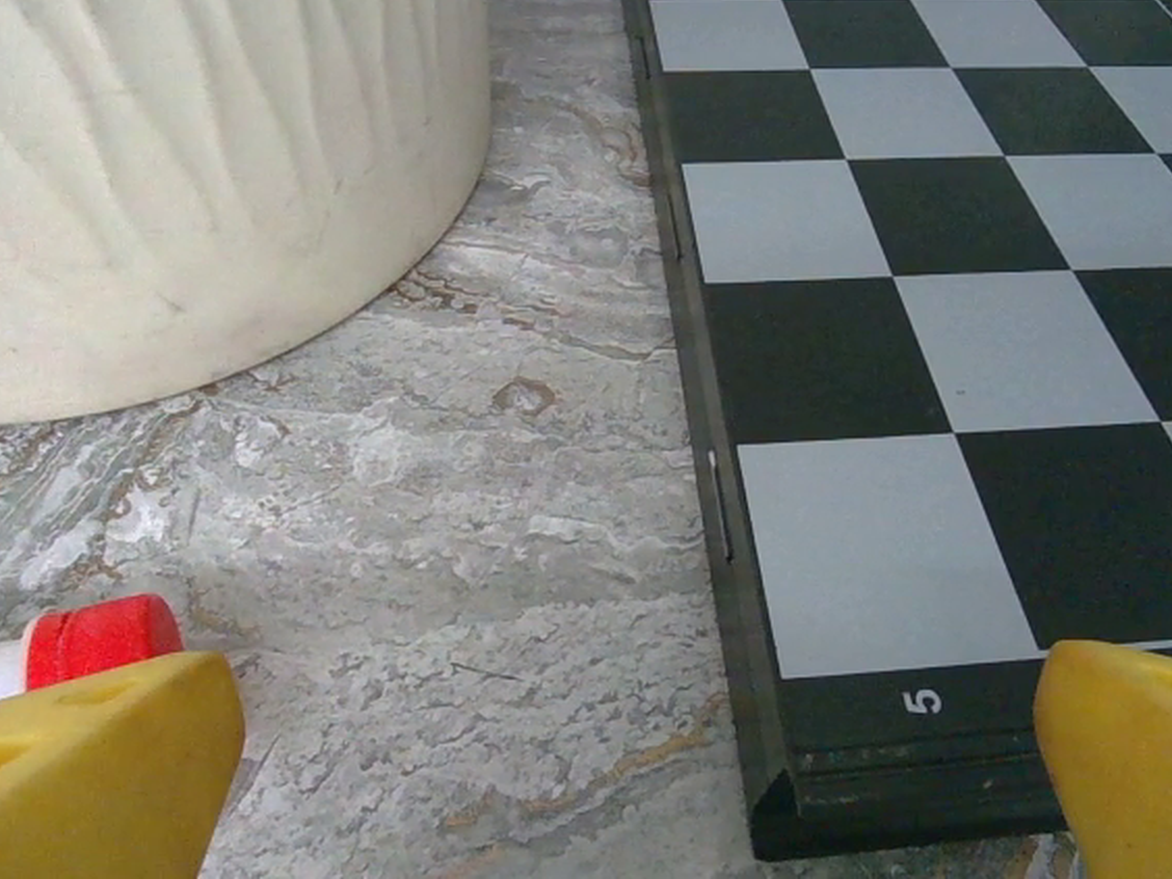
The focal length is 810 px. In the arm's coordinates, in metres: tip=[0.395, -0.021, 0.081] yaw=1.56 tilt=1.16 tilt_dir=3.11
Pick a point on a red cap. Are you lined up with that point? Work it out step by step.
Red cap: at (96, 641)
Where the gripper would land if lowered straight down: (630, 821)
Offset right in the picture ~ -0.084 m
Offset up in the picture ~ 0.018 m
Picture right, in the arm's axes = (cos(yaw), sin(yaw)) = (cos(1.56), sin(1.56)) = (0.011, 1.000)
Picture up, in the arm's axes = (-sin(yaw), cos(yaw)) = (-1.000, 0.011)
Move = offset right * picture right + offset up * picture up = -0.084 * (0.011, 1.000) + 0.018 * (-1.000, 0.011) = (-0.019, -0.084) m
Goal = tip + move = (0.395, -0.021) + (-0.019, -0.084) = (0.376, -0.105) m
Distance to move = sqrt((-0.019)**2 + (-0.084)**2) = 0.086 m
Lined up (within 0.02 m)? 0.086 >= 0.02, so no
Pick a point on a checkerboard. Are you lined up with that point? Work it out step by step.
Checkerboard: at (942, 194)
Where the gripper would land if lowered straight down: (630, 821)
Offset right in the picture ~ 0.072 m
Offset up in the picture ~ 0.121 m
Picture right, in the arm's axes = (cos(yaw), sin(yaw)) = (cos(1.56), sin(1.56)) = (0.011, 1.000)
Picture up, in the arm's axes = (-sin(yaw), cos(yaw)) = (-1.000, 0.011)
Move = offset right * picture right + offset up * picture up = 0.072 * (0.011, 1.000) + 0.121 * (-1.000, 0.011) = (-0.120, 0.073) m
Goal = tip + move = (0.395, -0.021) + (-0.120, 0.073) = (0.275, 0.052) m
Distance to move = sqrt((-0.120)**2 + 0.073**2) = 0.140 m
Lined up (within 0.02 m)? 0.140 >= 0.02, so no
